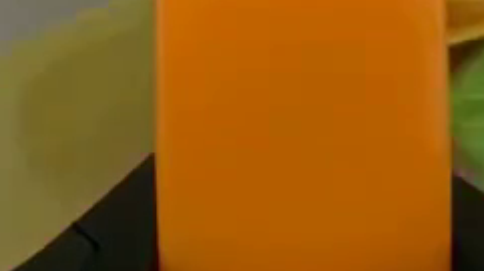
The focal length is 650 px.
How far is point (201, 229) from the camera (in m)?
0.070
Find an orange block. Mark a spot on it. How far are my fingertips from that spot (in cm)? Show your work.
Where the fingertips would meet: at (270, 168), depth ~ 11.0 cm
Orange block: at (304, 121), depth ~ 6.9 cm
Forward = object depth - fingertip depth = 6.9 - 11.0 = -4.1 cm
Right of the fingertips ~ 0.0 cm
Down from the fingertips ~ -1.2 cm
Distance = sqrt(forward**2 + right**2 + down**2) = sqrt((-4.1)**2 + 0.0**2 + (-1.2)**2) = 4.3 cm
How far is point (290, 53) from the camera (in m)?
0.069
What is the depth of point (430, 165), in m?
0.069
